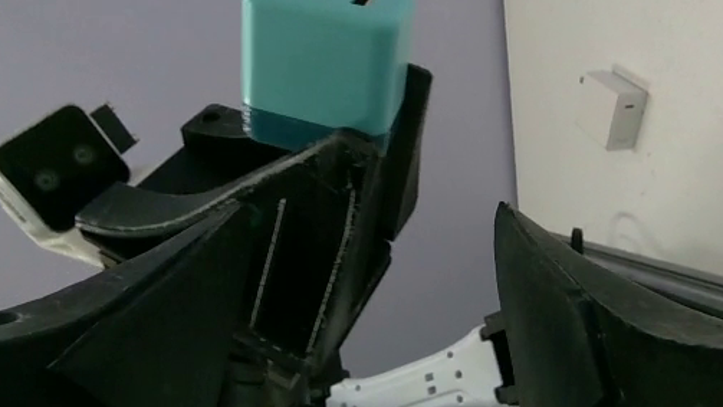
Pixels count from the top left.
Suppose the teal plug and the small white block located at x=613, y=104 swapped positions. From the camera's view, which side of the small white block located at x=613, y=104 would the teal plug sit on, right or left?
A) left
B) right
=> B)
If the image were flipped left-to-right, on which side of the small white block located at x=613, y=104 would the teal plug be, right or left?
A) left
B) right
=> B)
